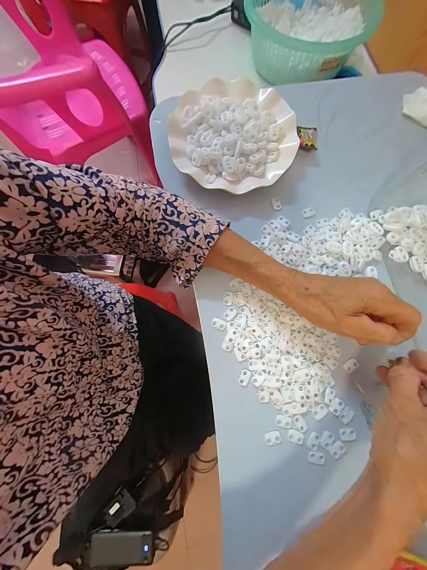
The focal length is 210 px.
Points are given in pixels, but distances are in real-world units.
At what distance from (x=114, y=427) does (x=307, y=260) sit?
0.359 meters

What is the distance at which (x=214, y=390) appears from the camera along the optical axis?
255mm

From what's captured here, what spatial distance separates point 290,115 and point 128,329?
0.426 meters

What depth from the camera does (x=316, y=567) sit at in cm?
15.2

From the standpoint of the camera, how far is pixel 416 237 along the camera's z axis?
290 millimetres

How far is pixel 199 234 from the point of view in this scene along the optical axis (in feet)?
0.779

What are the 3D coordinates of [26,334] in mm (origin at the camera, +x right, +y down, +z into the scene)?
(-180, 48, 201)

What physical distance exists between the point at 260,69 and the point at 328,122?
22.0 centimetres

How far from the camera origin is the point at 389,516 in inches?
5.87

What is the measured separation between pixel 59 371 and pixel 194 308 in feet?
2.635

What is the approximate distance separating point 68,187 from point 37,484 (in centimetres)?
28.4

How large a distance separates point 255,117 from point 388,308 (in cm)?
30.9

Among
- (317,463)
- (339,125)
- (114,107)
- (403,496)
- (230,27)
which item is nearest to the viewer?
(403,496)

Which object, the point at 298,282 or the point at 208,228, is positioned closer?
the point at 298,282

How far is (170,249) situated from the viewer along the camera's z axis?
0.820 feet

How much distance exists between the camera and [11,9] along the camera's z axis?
0.693 m

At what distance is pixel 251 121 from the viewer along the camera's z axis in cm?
29.9

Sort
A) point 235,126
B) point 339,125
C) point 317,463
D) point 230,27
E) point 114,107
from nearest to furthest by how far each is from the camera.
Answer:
point 317,463
point 235,126
point 339,125
point 230,27
point 114,107

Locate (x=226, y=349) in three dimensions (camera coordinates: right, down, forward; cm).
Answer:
(1.7, 8.2, 26.5)

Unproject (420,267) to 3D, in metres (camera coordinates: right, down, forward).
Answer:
(0.278, -0.024, 0.280)

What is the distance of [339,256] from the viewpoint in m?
0.289

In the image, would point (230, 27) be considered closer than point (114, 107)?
Yes

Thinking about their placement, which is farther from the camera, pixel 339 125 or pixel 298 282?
pixel 339 125
